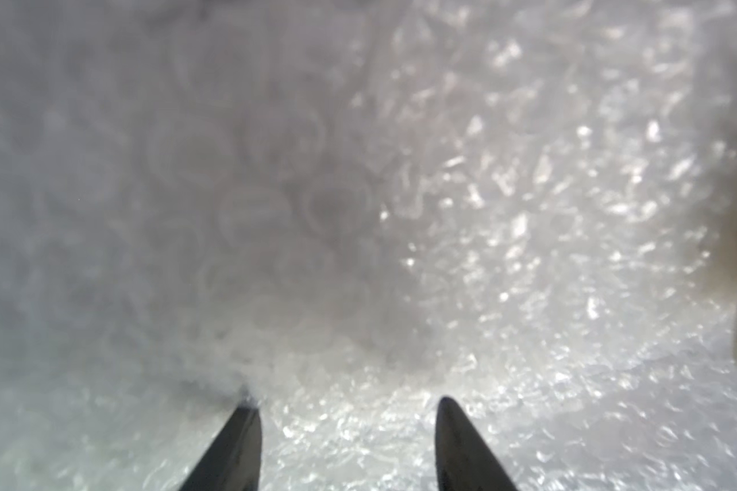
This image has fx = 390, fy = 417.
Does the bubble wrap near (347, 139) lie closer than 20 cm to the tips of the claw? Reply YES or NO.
YES

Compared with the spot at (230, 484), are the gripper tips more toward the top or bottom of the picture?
top

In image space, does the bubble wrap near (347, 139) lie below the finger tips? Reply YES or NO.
NO

